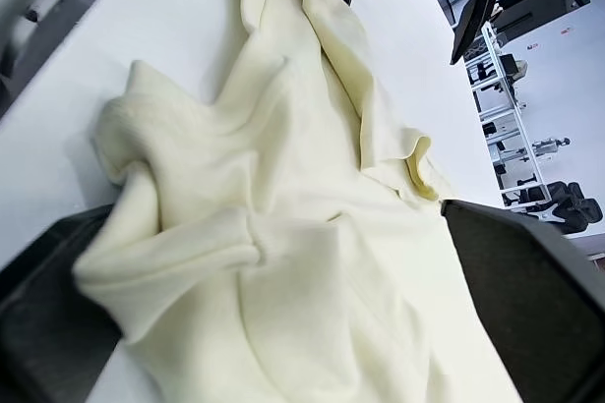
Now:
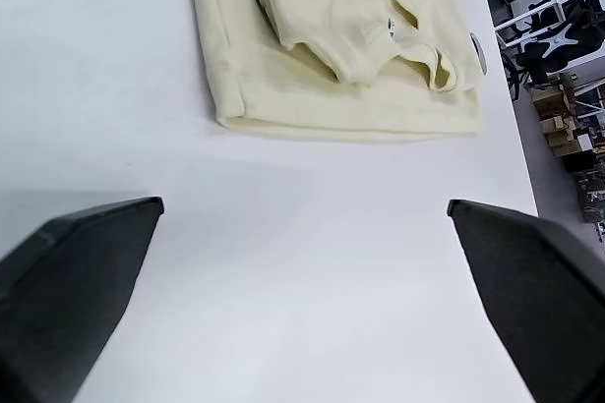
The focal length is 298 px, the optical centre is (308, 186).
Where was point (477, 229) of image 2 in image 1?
on the gripper
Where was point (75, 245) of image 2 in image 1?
on the gripper
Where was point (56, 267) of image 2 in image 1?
on the gripper
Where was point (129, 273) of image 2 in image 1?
on the gripper
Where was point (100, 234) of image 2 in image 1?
on the gripper
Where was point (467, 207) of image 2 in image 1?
on the gripper
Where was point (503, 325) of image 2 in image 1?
on the gripper
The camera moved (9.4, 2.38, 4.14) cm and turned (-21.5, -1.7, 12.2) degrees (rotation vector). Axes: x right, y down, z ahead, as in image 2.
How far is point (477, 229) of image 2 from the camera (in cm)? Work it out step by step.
Match in image 1: it moves with the camera, so can't triangulate
Estimated depth ~ 8.5 cm
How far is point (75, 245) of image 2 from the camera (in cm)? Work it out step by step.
Match in image 1: it moves with the camera, so can't triangulate
Estimated depth ~ 6.1 cm
